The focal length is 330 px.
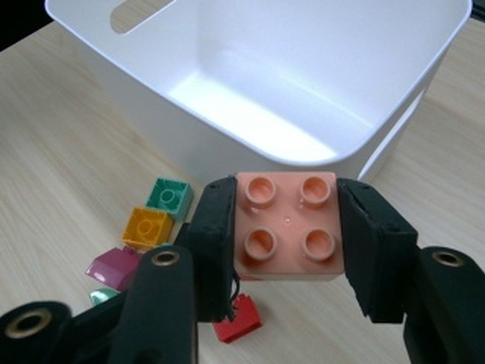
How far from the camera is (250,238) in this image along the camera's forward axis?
95 millimetres

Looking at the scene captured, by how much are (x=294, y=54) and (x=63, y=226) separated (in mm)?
287

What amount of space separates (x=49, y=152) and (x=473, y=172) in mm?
431

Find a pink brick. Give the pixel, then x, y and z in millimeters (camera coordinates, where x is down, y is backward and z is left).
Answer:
(286, 226), at (13, -97, -13)

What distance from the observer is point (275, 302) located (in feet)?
0.849

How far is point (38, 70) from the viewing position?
44.2 centimetres

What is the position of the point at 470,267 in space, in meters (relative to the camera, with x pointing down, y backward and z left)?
(0.017, -0.063, -0.045)

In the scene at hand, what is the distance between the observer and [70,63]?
44.1cm

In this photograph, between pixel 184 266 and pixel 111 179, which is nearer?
pixel 184 266

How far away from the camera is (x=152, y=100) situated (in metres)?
0.201

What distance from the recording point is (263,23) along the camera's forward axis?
344 mm

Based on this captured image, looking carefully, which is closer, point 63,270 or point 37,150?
point 63,270

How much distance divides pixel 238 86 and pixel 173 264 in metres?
0.331

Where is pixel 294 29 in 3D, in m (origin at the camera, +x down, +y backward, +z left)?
(-0.150, -0.321, -0.052)

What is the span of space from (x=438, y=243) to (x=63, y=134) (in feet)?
1.299

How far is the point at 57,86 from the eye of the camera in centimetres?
42.0

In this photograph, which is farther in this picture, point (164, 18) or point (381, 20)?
point (164, 18)

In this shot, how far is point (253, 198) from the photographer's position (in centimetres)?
10.7
